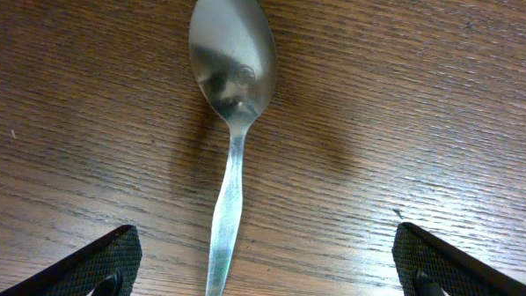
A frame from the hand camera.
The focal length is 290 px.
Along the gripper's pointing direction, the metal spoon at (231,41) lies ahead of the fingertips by 0.021 m.
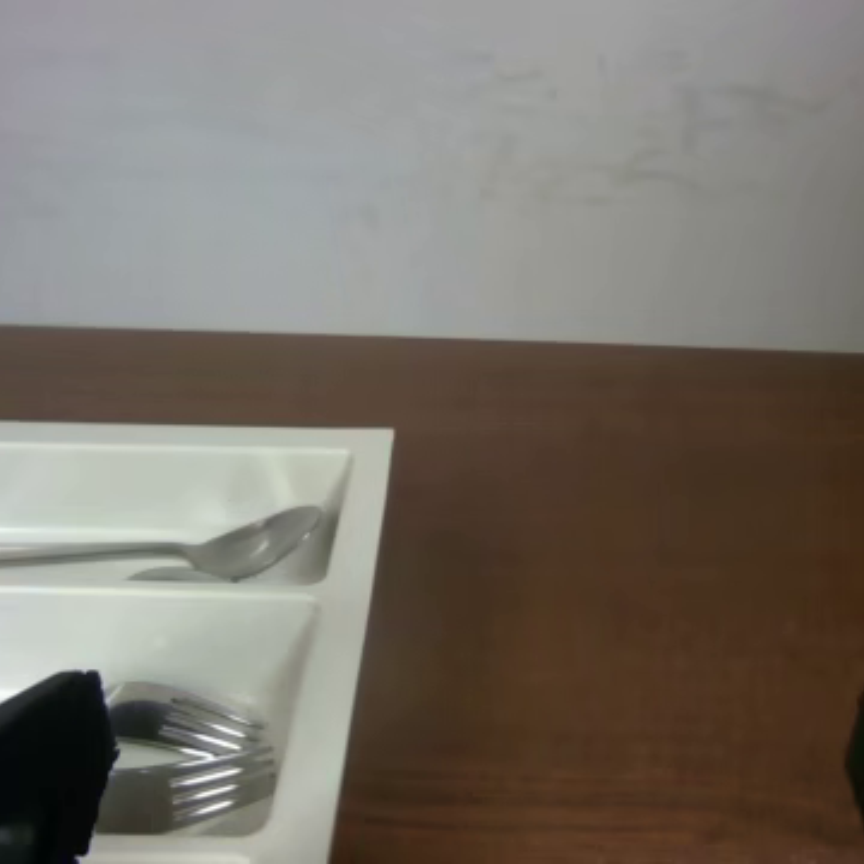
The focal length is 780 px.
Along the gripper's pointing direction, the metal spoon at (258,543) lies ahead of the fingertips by 0.240 m.
